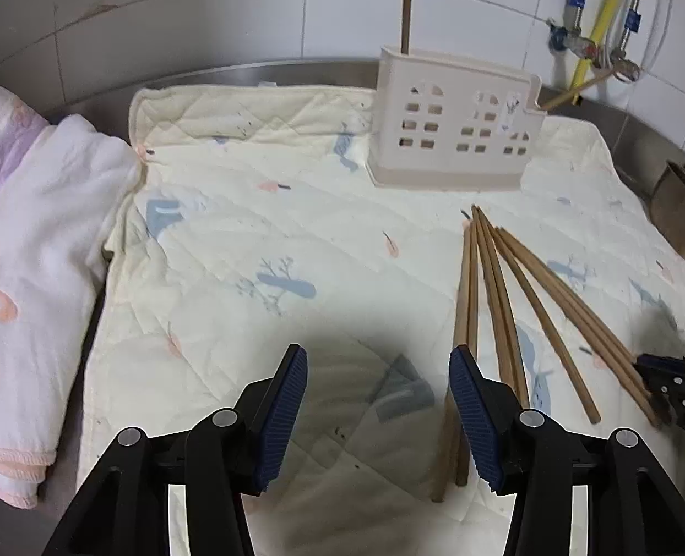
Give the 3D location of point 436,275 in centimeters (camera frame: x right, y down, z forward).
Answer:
(7.6, -0.2, 26.7)

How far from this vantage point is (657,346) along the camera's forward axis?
209mm

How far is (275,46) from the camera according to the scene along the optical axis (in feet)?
1.09

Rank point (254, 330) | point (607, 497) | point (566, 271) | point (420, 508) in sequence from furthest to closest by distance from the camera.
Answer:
point (566, 271) → point (254, 330) → point (420, 508) → point (607, 497)

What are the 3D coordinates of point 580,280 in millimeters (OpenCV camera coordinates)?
(226, 4, 267)

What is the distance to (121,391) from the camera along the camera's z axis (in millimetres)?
181

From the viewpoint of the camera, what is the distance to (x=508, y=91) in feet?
0.89

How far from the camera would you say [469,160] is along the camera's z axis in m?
0.33

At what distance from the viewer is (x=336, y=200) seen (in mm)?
328

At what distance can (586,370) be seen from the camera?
0.659ft

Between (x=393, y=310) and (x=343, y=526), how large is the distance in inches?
5.91

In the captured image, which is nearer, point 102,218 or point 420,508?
point 420,508

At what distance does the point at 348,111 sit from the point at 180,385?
0.34 metres

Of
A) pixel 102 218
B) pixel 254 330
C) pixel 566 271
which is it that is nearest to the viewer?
pixel 254 330

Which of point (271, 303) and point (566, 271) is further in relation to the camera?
point (566, 271)

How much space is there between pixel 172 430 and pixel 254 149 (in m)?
0.31

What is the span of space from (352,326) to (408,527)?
0.14 meters

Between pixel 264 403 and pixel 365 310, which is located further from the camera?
pixel 365 310

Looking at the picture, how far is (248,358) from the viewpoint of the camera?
0.21 metres

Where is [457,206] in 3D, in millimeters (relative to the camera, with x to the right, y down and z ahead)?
(119, -75, 335)

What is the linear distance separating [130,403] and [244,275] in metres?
0.13

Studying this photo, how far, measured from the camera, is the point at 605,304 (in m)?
0.25

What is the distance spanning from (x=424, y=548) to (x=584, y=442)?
0.12 meters
